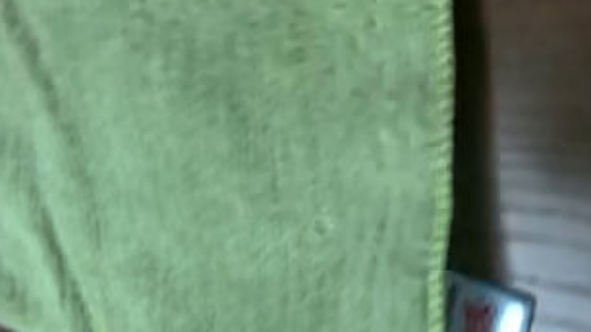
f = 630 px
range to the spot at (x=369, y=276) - 14.7 cm.
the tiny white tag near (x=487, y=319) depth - 13.5 cm.
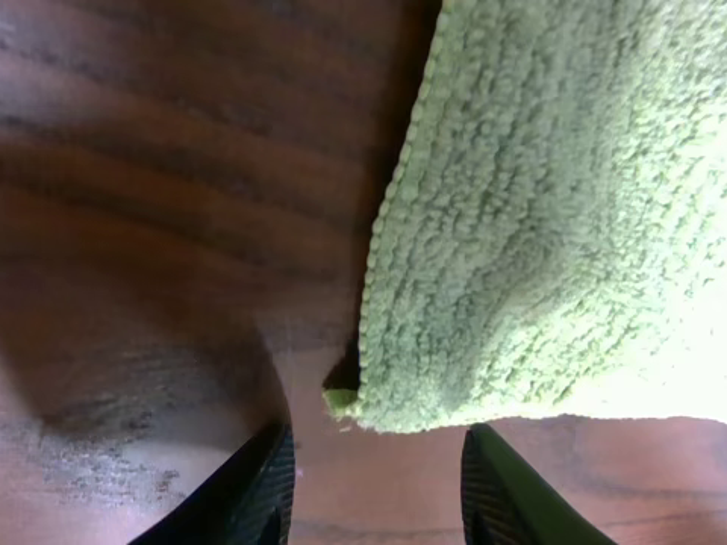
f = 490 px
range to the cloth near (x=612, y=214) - 9.4 cm.
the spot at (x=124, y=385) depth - 7.8 cm.
